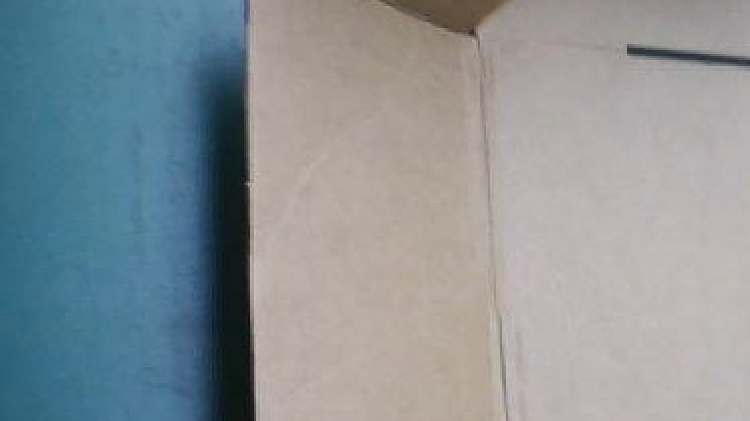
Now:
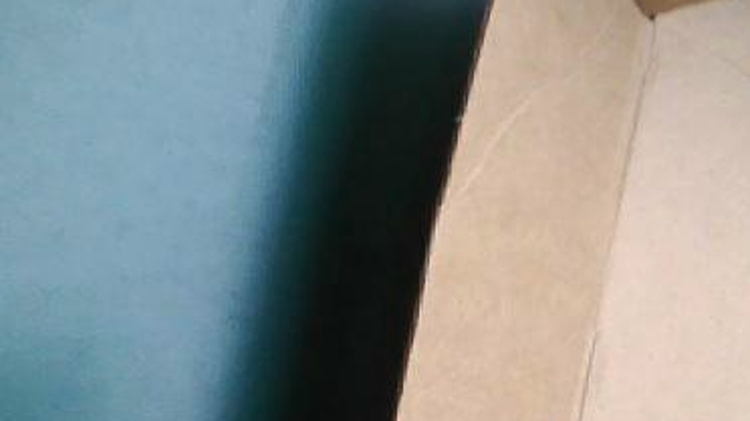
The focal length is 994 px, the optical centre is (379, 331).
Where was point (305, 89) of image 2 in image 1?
[162, 198]
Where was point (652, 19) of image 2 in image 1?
[472, 34]
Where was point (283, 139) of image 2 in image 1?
[153, 242]
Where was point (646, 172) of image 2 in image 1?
[511, 164]
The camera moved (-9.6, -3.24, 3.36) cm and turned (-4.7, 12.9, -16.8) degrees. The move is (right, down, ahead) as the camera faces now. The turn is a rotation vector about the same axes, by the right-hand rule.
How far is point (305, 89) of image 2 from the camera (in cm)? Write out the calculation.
Same point in image 1: (162, 198)
Lens distortion: small
Without the rotation = (162, 198) rotated by (4.7, -12.9, 16.8) degrees = (-25, 4)
Parallax in x = -25 - 305 = -330 px
Pixels from centre = -25 - 379 = -404 px
Depth = (focal length × move right - pixels from centre × move ahead) / parallax = (994 × (-9.6) - (-404) × 3.36) / (-330) = (-9542.4 - (-1357.44)) / (-330) = -8184.96 / (-330) = 24.8 cm
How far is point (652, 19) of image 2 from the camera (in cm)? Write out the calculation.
Same point in image 1: (472, 34)
Lens distortion: small
Without the rotation = (472, 34) rotated by (4.7, -12.9, 16.8) degrees = (346, -47)
Parallax in x = 346 - 652 = -306 px
Pixels from centre = 346 - 379 = -33 px
Depth = (focal length × move right - pixels from centre × move ahead) / parallax = (994 × (-9.6) - (-33) × 3.36) / (-306) = (-9542.4 - (-110.88)) / (-306) = -9431.52 / (-306) = 30.8 cm
